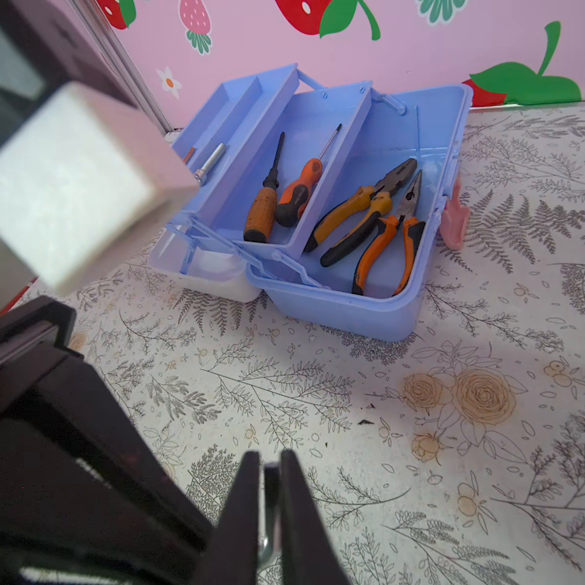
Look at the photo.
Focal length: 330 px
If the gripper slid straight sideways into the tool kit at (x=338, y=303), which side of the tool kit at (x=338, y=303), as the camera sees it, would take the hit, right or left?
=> Left
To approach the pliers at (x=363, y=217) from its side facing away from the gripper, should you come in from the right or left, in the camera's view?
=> Right
